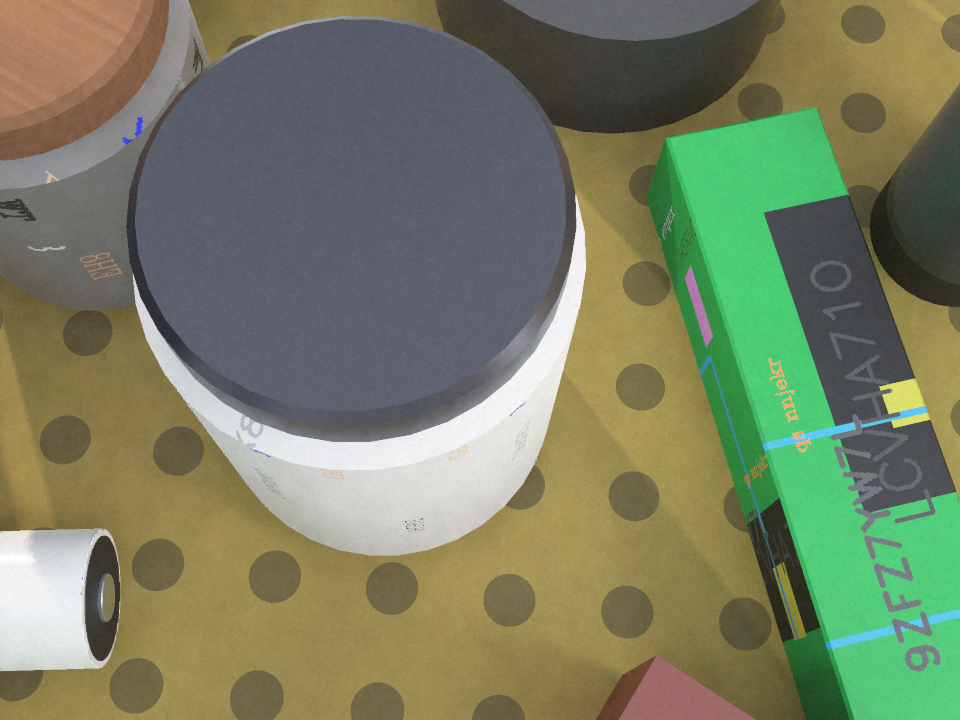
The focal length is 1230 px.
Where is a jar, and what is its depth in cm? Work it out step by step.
Position in the image: (361, 275)
Opposite edges: (191, 409), (557, 136)
Apparent span = sqrt((557 - 191)^2 + (409 - 136)^2) = 457 px
Physical span: about 8.3 cm
Depth = focal length * physical span / apparent span = 1230 * 8.3 / 457 = 22.3 cm
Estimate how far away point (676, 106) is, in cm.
34.8
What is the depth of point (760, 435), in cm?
29.2
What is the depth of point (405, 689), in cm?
30.7
